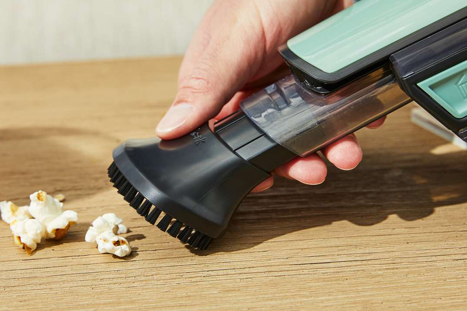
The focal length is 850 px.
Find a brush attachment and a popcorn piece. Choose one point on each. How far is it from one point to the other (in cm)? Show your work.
Brush attachment: at (195, 176), depth ≈ 35.7 cm
Popcorn piece: at (37, 220), depth ≈ 36.6 cm
Gap across the image ≈ 7.1 cm
Depth gap = 36.6 − 35.7 = 0.9 cm
Distance = √(gap across the image² + depth gap²) = √(7.1² + 0.9²) = 7.2 cm
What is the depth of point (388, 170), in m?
0.43
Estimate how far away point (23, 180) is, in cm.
42.8
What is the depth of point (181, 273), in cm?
34.9
